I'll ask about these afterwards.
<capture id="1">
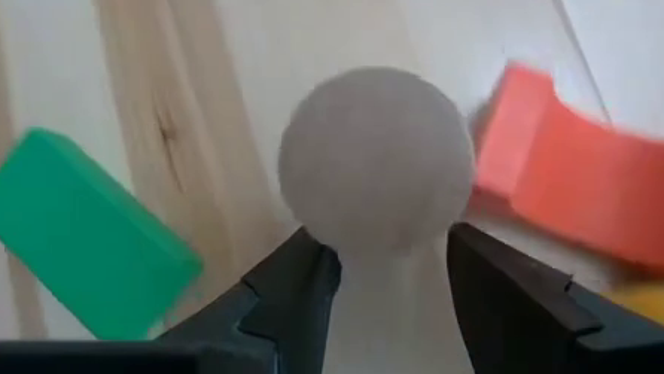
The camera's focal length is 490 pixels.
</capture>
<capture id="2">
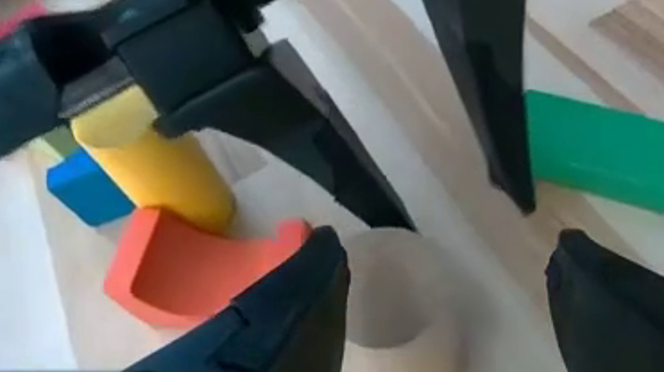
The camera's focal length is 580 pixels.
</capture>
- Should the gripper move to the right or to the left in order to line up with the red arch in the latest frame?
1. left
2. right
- 1. left
